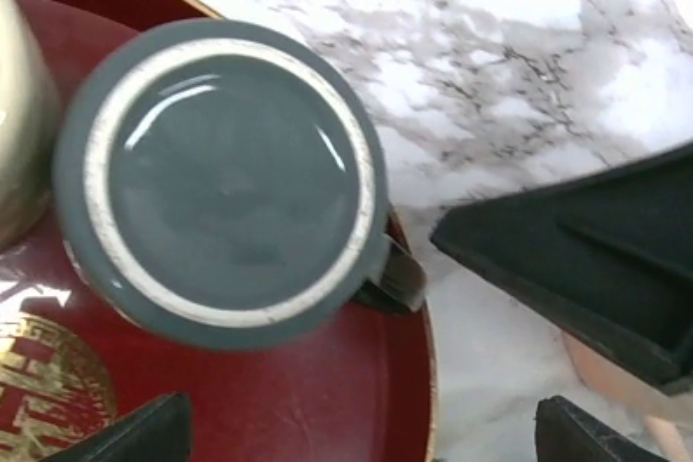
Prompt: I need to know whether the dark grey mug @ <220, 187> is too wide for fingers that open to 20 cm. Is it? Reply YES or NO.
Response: NO.

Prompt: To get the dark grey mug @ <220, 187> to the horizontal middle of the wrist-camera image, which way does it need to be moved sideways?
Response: Right.

